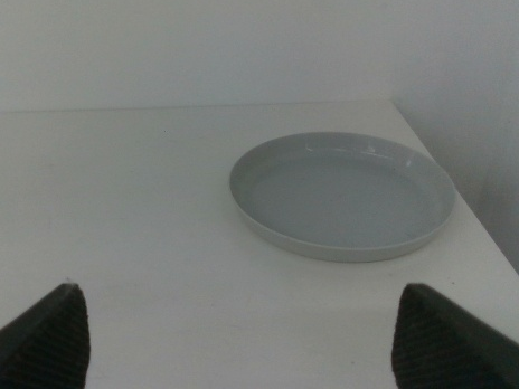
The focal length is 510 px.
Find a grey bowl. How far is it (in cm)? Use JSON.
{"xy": [339, 193], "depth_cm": 44.2}
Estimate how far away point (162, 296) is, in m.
0.347
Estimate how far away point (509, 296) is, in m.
0.337
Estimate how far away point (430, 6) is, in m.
0.564
